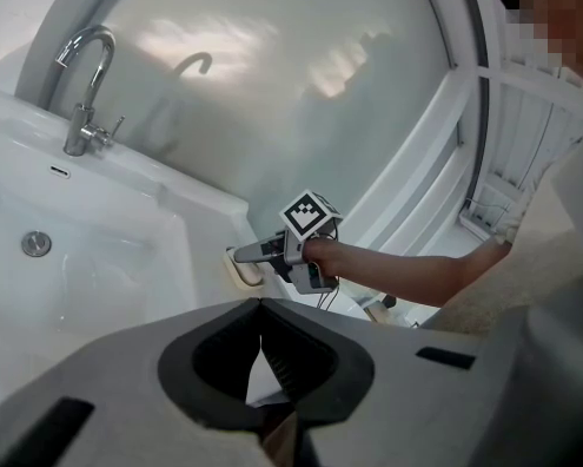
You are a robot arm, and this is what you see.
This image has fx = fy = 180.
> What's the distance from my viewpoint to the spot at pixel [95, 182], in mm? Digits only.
219
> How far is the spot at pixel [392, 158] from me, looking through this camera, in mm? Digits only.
1101
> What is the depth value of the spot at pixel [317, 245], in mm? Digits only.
282
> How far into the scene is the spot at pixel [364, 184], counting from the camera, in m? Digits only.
1.102
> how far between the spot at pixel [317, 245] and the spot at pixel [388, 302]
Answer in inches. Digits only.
96.1
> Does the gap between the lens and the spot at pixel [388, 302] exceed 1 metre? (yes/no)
Yes.
